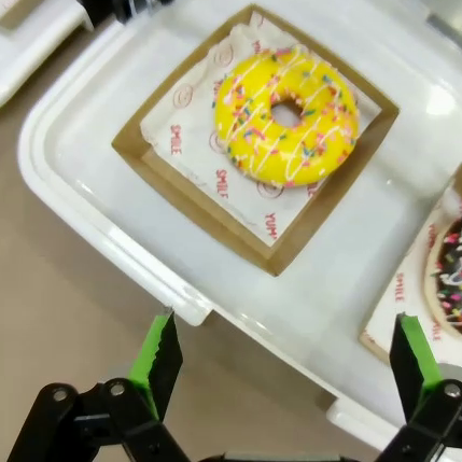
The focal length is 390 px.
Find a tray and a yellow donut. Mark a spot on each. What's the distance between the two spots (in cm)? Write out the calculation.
Tray: pixel (307, 313), depth ~ 24.6 cm
Yellow donut: pixel (280, 155), depth ~ 22.7 cm
Gap in the image plane ~ 10.1 cm
Depth gap = 24.6 - 22.7 = 1.9 cm
Straight-line distance = sqrt(gap in the image plane**2 + depth gap**2) = sqrt(10.1**2 + 1.9**2) = 10.3 cm
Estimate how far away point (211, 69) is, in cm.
25.6
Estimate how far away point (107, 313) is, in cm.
23.9
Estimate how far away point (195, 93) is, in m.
0.26
